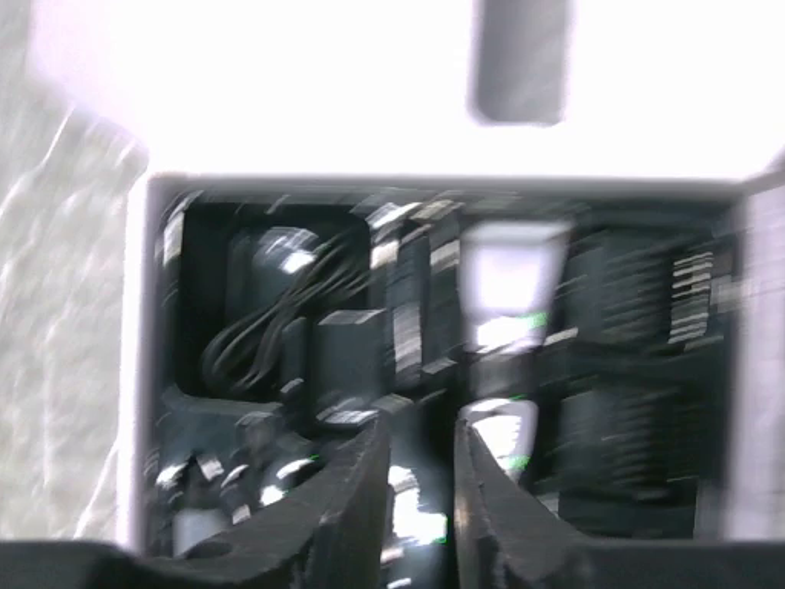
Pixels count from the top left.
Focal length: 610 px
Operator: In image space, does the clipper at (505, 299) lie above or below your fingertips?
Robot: above
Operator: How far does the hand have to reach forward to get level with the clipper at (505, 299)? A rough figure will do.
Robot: around 10 cm
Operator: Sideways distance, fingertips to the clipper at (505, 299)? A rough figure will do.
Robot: right 3 cm
